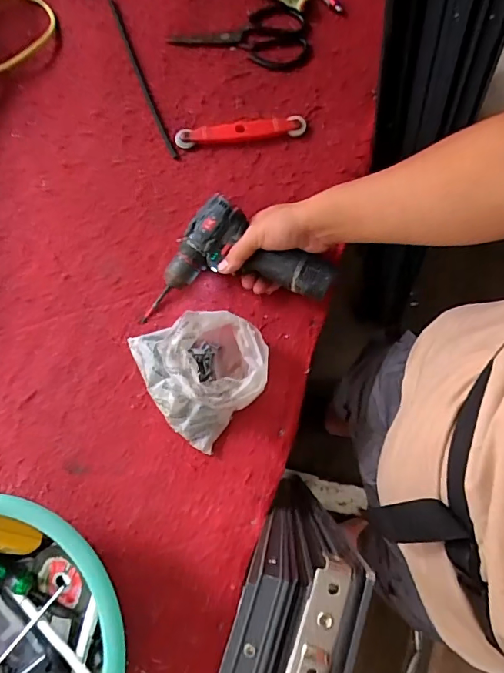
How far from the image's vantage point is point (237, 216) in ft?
1.967

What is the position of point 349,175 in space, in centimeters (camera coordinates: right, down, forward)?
(15.2, -25.1, 69.9)

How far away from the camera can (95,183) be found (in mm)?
686

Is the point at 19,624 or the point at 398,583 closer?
the point at 19,624

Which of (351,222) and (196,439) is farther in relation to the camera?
(196,439)

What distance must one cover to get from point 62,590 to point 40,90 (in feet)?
2.436

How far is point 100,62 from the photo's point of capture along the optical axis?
748 millimetres

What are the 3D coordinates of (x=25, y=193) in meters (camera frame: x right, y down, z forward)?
(-0.347, -0.219, 0.686)

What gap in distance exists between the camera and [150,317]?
62.9cm

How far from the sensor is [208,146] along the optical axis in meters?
0.697

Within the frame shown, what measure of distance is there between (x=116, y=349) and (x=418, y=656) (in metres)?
1.171

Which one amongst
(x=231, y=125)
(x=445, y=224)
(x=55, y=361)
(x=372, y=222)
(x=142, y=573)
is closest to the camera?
(x=445, y=224)

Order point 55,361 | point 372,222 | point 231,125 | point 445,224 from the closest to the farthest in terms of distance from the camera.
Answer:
point 445,224, point 372,222, point 55,361, point 231,125

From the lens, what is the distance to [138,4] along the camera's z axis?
2.494 feet

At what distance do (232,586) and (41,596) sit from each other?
0.228 m

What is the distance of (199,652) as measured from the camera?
21.44 inches

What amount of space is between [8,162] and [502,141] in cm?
68.5

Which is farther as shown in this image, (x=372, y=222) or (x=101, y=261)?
(x=101, y=261)

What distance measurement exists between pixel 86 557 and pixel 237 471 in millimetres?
200

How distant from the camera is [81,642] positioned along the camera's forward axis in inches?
20.25

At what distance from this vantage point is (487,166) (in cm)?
39.1

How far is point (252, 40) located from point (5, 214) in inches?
19.84

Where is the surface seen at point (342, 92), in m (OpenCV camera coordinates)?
(0.149, -0.402, 0.740)
